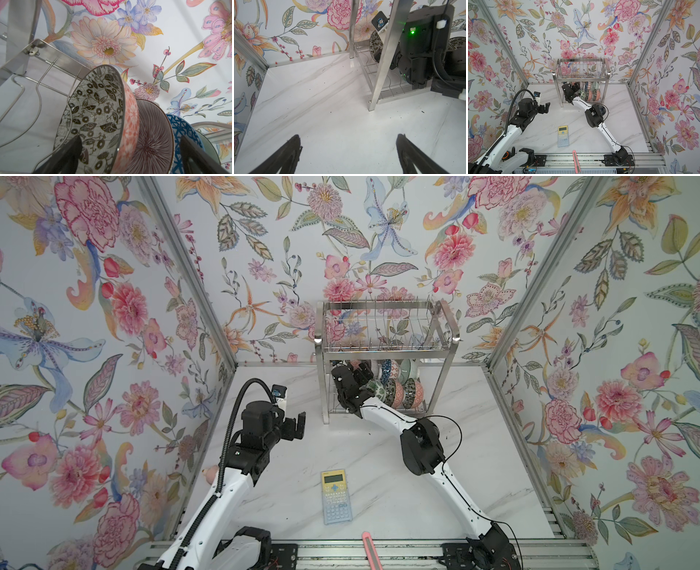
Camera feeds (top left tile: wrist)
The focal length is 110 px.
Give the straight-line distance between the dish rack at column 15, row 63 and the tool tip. ~14.4 centimeters
